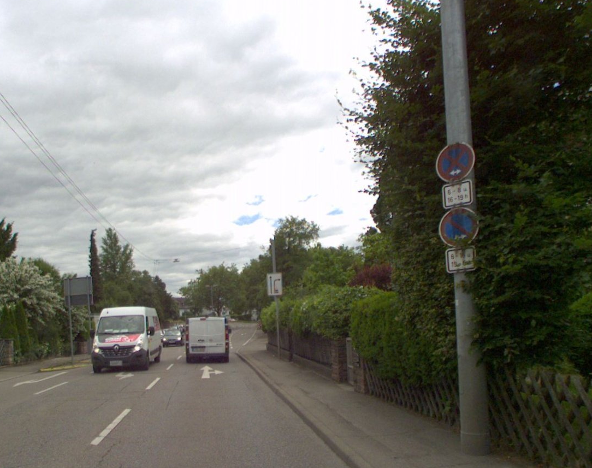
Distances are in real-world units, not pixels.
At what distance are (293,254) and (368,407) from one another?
53059 millimetres

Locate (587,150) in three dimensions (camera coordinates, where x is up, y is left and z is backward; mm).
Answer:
(806, -3055, -6541)

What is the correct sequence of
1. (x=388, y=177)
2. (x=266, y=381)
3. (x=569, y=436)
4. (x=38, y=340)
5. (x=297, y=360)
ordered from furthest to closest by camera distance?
(x=38, y=340), (x=297, y=360), (x=266, y=381), (x=388, y=177), (x=569, y=436)

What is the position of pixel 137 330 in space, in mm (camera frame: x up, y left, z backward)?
(-3544, 5966, -19014)

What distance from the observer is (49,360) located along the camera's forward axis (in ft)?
82.0

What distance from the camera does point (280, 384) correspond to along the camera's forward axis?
12.0 m

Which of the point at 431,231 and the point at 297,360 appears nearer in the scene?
the point at 431,231

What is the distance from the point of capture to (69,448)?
6001 mm

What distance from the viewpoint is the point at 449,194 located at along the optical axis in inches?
237

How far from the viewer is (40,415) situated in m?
8.12

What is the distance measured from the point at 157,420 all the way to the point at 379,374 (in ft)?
13.0

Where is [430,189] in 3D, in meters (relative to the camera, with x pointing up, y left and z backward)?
(0.47, -1.53, -6.78)

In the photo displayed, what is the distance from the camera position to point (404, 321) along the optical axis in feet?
23.8

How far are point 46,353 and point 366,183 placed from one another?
77.9 feet

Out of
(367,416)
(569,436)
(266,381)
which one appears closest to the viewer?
(569,436)

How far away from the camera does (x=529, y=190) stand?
5.72 metres

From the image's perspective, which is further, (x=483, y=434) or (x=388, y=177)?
(x=388, y=177)

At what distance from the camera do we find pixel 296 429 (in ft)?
23.5

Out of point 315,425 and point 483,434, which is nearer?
point 483,434

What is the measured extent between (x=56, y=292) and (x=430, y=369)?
25.0 metres

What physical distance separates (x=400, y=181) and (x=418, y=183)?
0.52 metres

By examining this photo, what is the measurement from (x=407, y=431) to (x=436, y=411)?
84 cm

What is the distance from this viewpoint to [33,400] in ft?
33.7
